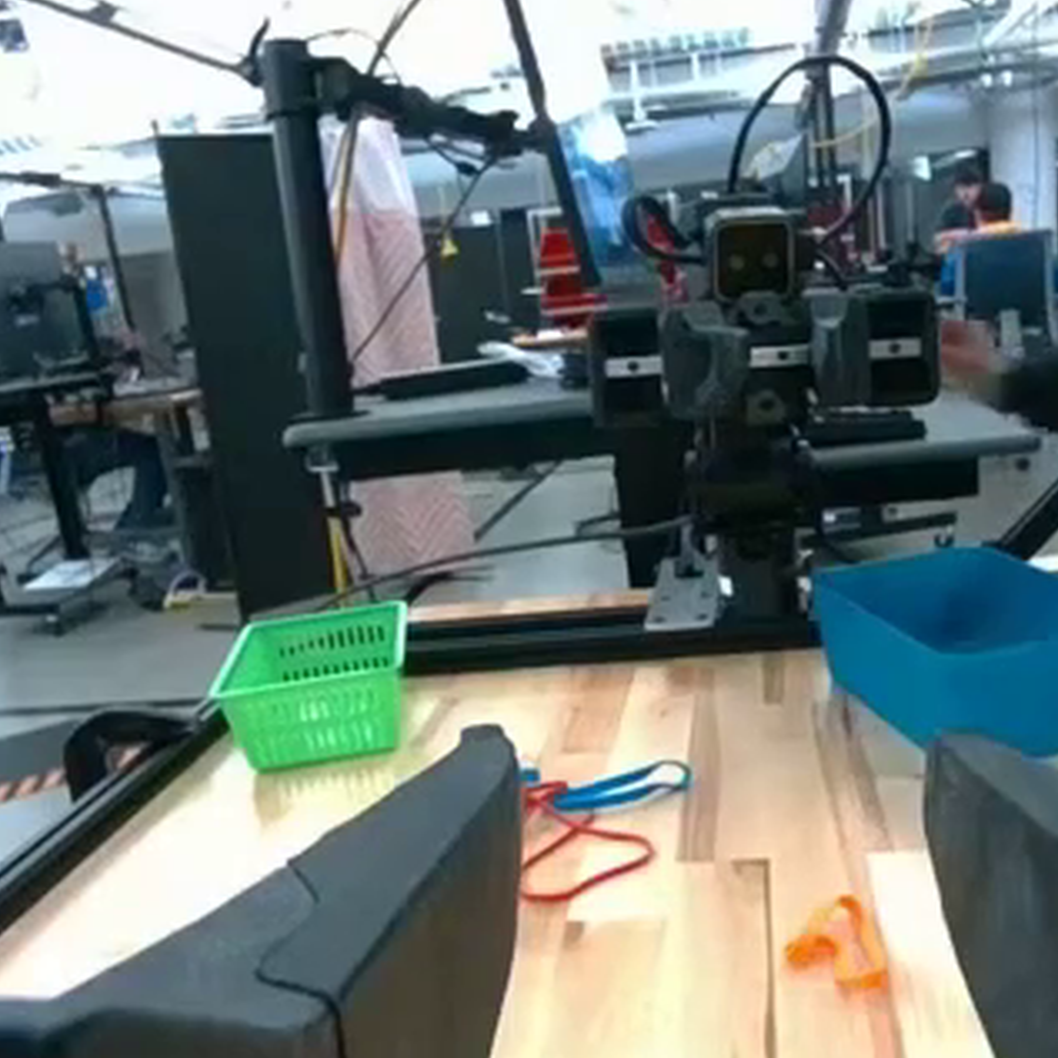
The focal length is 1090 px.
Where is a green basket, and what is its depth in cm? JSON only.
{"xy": [305, 689], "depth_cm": 63.5}
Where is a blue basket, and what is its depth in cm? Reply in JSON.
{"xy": [1046, 662], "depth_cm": 52.9}
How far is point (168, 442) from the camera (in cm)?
438.3
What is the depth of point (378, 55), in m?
1.219
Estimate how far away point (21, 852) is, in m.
0.546
